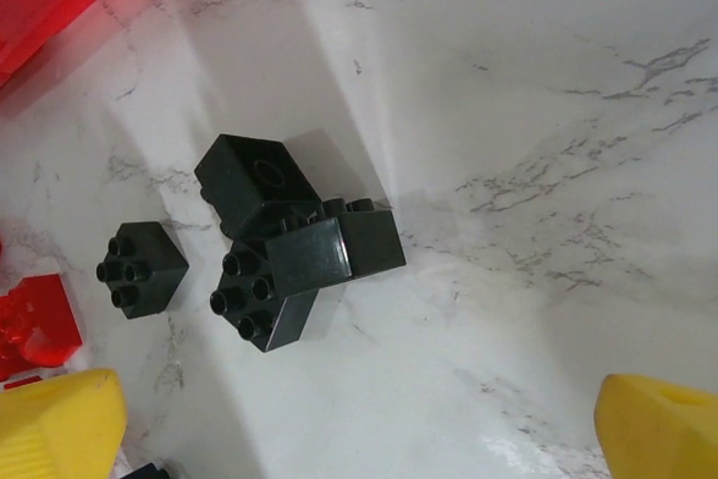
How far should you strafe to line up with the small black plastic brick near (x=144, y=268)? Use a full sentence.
The off-center distance of the small black plastic brick near (x=144, y=268) from the gripper centerline is 0.095 meters left.
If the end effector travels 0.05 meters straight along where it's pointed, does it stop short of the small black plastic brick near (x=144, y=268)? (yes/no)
Yes
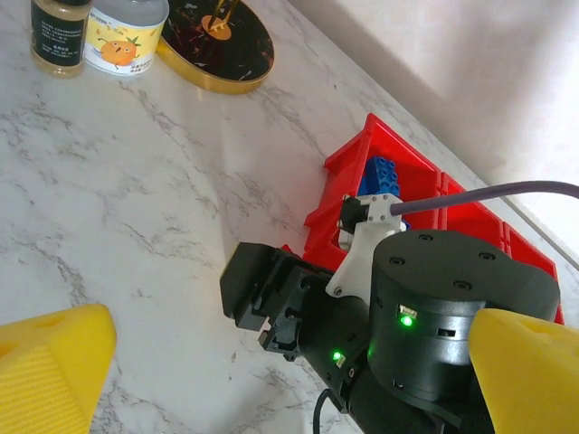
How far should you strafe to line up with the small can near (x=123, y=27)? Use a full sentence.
The off-center distance of the small can near (x=123, y=27) from the gripper centerline is 0.143 meters left.
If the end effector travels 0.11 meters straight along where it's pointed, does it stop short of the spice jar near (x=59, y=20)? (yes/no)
Yes
